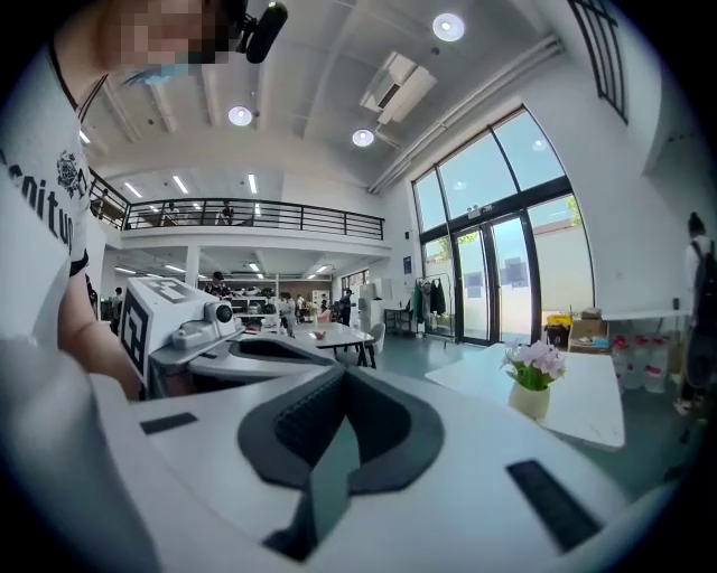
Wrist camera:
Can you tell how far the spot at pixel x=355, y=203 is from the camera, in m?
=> 4.749 meters.
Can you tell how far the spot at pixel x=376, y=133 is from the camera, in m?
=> 3.172 meters.
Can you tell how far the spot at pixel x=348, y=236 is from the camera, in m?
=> 4.469 meters.
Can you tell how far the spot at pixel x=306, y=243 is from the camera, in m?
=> 4.055 meters.
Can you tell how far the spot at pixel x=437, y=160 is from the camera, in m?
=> 3.275 meters.
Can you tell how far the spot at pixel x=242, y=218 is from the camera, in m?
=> 3.527 meters.
